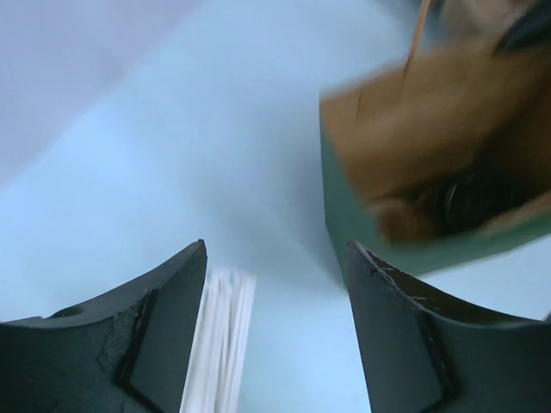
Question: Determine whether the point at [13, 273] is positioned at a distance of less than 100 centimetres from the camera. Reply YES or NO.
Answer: YES.

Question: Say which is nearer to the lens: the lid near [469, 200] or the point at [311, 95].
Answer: lid near [469, 200]

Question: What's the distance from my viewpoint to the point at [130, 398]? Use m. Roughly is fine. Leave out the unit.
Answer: 0.08

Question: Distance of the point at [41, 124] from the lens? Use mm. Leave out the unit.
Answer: 513

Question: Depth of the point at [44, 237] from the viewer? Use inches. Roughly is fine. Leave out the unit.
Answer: 21

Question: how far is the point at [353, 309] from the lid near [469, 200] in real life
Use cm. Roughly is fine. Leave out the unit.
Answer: 28

